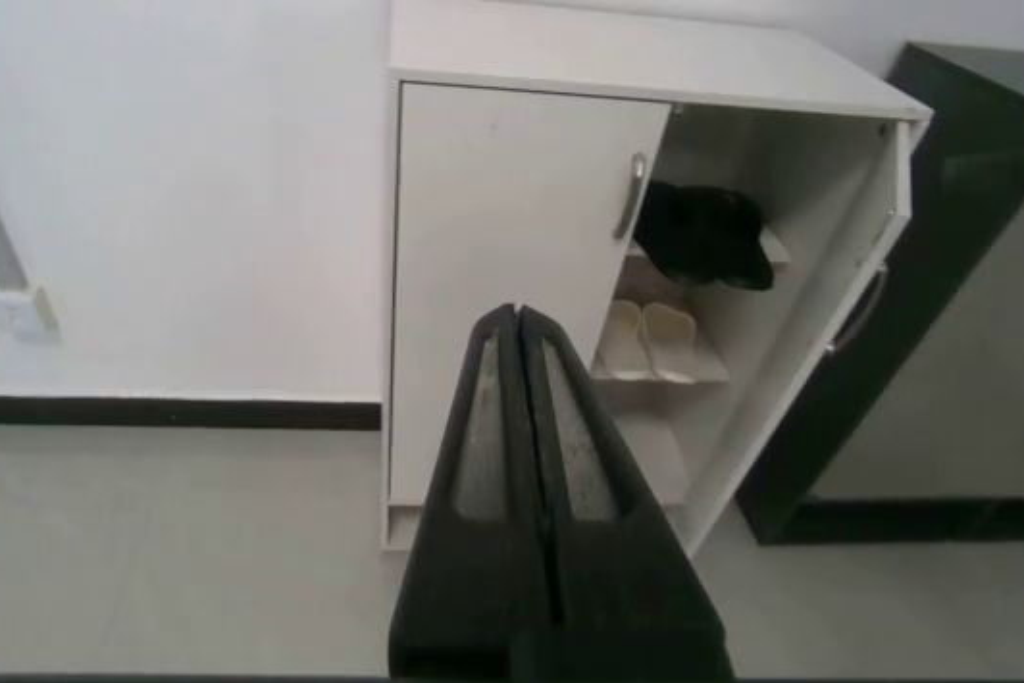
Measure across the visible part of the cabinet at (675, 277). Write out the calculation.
Actual span ≈ 50.6 cm
Edges: (388, 273), (867, 281)
Apparent span = √((867 - 388)² + (281 - 273)²) = 479 px
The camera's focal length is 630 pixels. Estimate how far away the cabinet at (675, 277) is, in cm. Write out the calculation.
Depth = focal length × actual span / apparent span = 630 × 50.6 / 479 = 66.6 cm
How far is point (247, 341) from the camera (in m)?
1.04
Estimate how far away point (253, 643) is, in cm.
90.1
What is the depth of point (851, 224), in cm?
66.7
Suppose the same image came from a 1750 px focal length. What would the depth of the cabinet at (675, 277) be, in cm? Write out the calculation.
Depth = focal length × actual span / apparent span = 1750 × 50.6 / 479 = 184.9 cm
